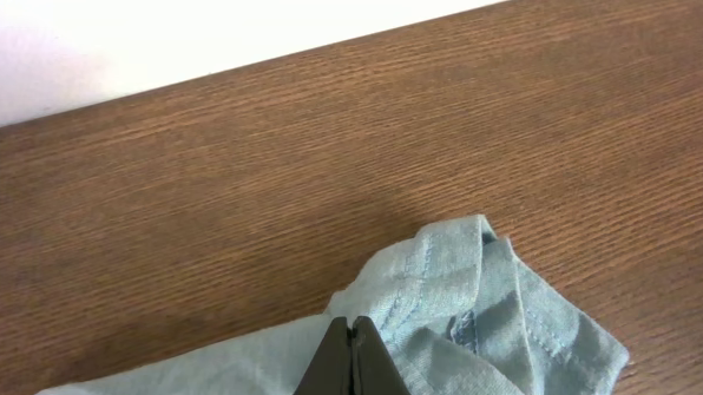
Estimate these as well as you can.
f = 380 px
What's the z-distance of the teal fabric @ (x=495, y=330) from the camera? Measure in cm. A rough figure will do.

Around 13 centimetres.

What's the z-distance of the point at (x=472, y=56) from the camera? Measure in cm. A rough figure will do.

Around 19 centimetres.

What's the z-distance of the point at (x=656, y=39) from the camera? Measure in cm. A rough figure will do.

Around 20 centimetres.

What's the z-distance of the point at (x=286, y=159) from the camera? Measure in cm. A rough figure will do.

Around 17 centimetres.

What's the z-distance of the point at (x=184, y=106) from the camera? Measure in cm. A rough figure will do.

Around 18 centimetres.

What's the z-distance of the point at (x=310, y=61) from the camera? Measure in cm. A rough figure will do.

Around 19 centimetres.

